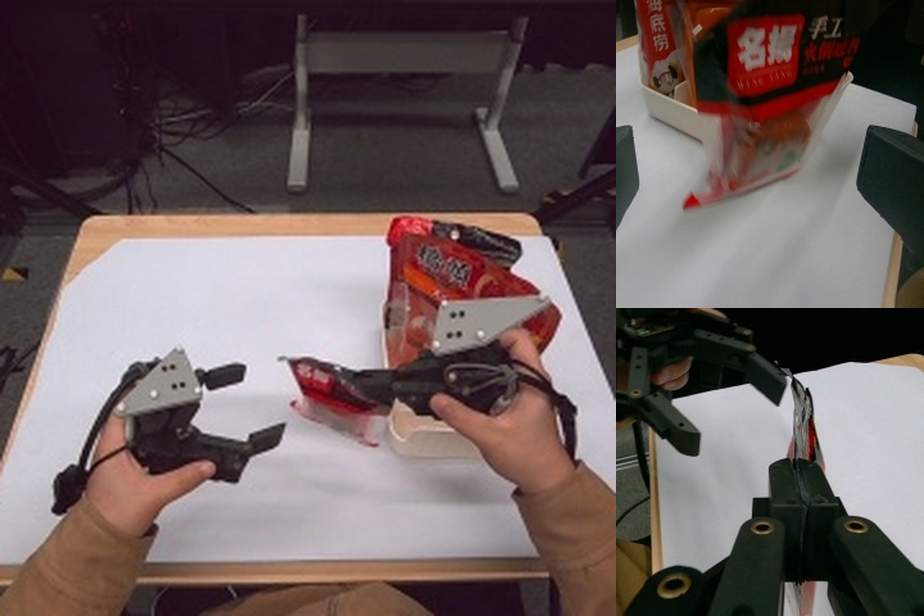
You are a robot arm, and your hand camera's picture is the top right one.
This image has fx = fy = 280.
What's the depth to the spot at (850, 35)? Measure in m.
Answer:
0.153
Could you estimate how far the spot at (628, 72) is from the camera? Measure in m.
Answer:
0.438
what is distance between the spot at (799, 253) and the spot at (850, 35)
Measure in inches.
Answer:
7.2
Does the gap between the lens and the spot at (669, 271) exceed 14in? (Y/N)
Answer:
N
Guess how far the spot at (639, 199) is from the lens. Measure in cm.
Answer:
26.1
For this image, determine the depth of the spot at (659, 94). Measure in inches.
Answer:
12.3
